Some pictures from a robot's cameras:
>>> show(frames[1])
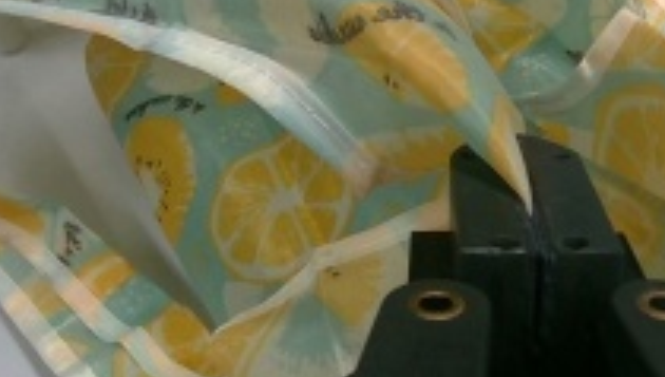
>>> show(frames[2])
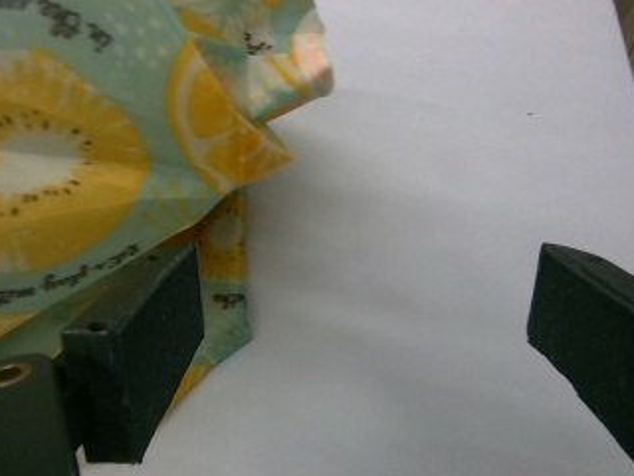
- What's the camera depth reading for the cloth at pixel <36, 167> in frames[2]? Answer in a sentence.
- Its depth is about 0.115 m.
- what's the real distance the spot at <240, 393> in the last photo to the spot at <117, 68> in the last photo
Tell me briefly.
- Best guess: 0.106 m.
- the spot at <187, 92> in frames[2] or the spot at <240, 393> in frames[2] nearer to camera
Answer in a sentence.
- I'd say the spot at <187, 92> in frames[2].
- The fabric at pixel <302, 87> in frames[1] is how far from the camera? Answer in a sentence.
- Its depth is about 0.142 m.
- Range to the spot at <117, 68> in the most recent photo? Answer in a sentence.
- Its depth is about 0.114 m.
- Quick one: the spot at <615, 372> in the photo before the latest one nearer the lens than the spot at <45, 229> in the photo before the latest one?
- yes
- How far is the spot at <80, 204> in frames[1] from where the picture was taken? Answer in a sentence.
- It's about 0.278 m away.
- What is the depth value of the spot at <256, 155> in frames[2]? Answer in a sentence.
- The camera is 0.135 m from the spot at <256, 155> in frames[2].
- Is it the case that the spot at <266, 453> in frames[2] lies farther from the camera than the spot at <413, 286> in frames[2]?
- no
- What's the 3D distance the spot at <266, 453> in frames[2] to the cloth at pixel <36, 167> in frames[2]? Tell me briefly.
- Just about 0.106 m.
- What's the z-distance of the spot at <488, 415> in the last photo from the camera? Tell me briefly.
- Around 0.138 m.
